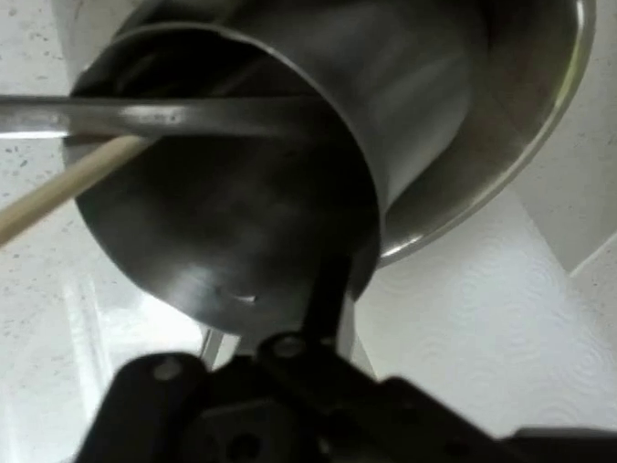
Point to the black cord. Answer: No black cord visible.
Can you tell how far point [454, 190] is from the camera? Answer: 10 in.
